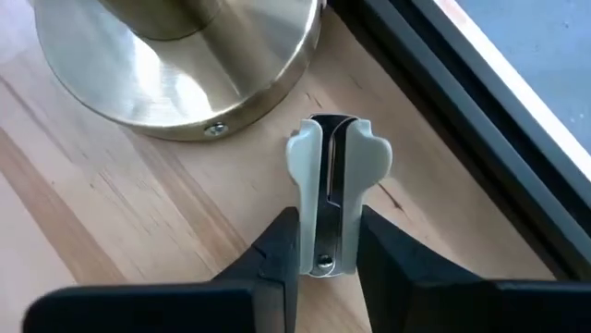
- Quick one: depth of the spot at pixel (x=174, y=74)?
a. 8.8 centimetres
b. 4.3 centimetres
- a.
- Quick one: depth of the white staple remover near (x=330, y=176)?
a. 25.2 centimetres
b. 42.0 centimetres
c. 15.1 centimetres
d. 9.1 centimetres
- d.
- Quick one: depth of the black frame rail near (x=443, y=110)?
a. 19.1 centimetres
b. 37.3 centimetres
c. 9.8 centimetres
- c.
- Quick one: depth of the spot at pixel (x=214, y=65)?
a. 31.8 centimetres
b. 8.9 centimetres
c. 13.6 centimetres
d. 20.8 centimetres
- b.
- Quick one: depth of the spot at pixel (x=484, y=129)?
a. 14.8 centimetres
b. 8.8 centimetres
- b.
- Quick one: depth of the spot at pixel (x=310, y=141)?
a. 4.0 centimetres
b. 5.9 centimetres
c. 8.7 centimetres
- c.
